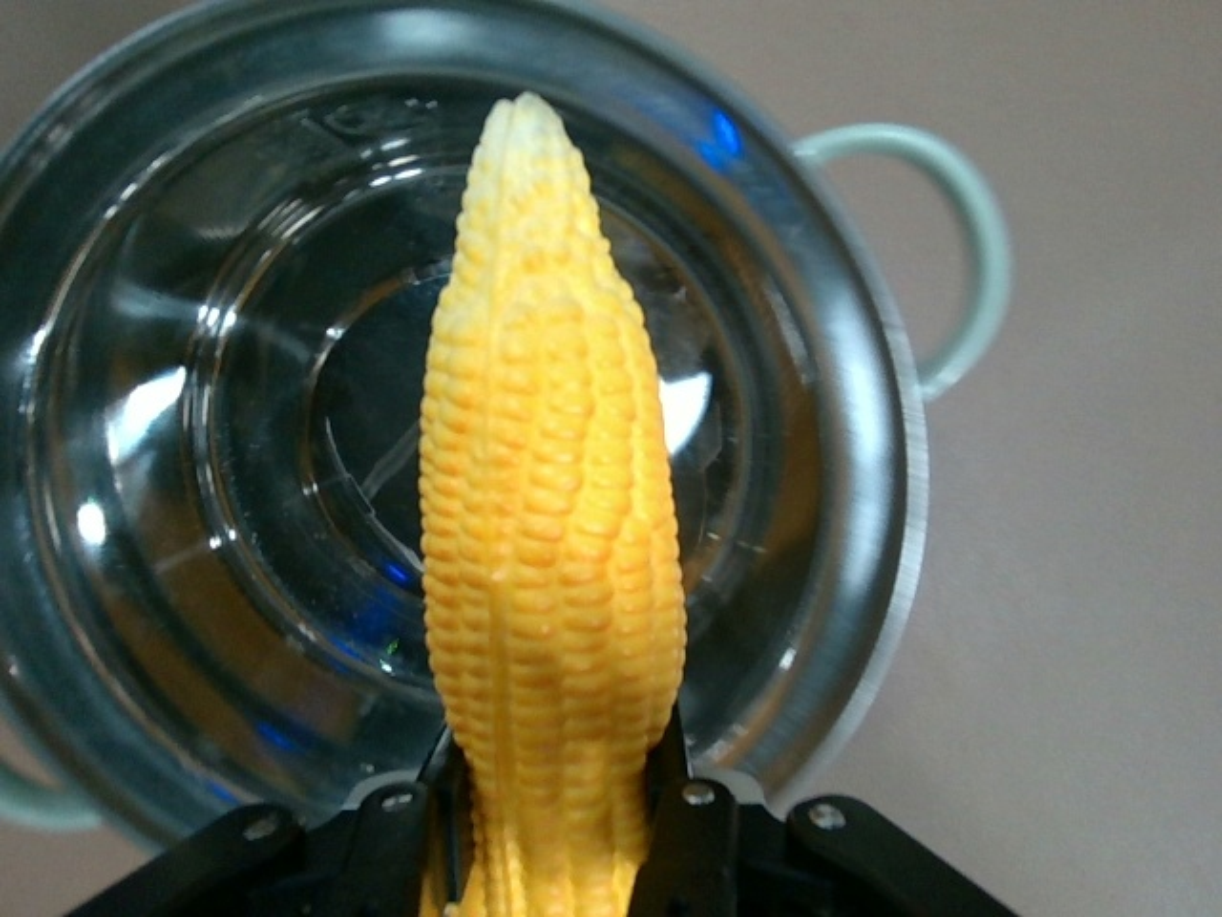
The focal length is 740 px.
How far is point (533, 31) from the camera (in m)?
0.176
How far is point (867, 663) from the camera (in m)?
0.192
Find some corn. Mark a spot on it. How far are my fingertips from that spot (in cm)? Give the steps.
Where the fingertips would meet: pixel (566, 730), depth ≈ 16.4 cm
Corn: pixel (548, 554), depth ≈ 11.8 cm
Ahead = object depth − fingertip depth = 11.8 − 16.4 = -4.6 cm
Right of the fingertips ≈ 0.0 cm
Down from the fingertips ≈ -4.5 cm
Distance = √(ahead² + right² + down²) = √((-4.6)² + 0.0² + (-4.5)²) = 6.4 cm
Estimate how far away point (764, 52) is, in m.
0.279
